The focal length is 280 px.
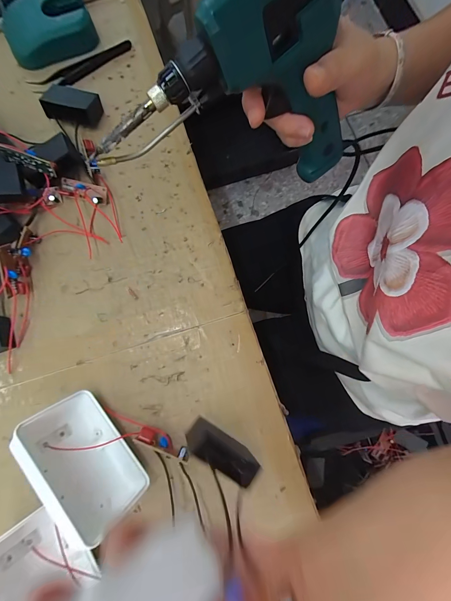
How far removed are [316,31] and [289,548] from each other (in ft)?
0.99

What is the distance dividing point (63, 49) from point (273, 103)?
0.27 m

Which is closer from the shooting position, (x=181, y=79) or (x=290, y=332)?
(x=181, y=79)

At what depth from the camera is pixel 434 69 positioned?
0.28 metres

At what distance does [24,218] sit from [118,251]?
97 mm

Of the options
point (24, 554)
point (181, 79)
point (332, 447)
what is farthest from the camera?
point (332, 447)

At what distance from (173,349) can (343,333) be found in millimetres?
201

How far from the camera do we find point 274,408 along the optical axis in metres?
0.23

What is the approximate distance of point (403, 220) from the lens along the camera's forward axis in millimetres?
218

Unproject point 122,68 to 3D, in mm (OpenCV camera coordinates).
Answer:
(-114, -257, 307)

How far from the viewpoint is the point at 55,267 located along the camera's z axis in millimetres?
257

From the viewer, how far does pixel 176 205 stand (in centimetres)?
27.1

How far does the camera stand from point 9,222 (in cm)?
24.7

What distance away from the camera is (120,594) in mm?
106

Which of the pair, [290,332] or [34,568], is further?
[290,332]

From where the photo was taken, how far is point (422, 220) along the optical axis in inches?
8.13

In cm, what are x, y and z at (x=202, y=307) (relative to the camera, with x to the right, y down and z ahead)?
(-2.1, 0.6, 25.0)

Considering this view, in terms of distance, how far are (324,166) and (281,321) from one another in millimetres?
291

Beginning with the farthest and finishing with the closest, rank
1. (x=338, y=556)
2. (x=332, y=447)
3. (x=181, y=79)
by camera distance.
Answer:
(x=332, y=447) → (x=181, y=79) → (x=338, y=556)

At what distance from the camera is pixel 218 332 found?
0.25m

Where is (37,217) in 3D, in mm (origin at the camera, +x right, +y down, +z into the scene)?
(-182, -80, 268)

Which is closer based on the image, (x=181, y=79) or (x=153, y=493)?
(x=181, y=79)

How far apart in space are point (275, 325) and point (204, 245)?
0.945 feet
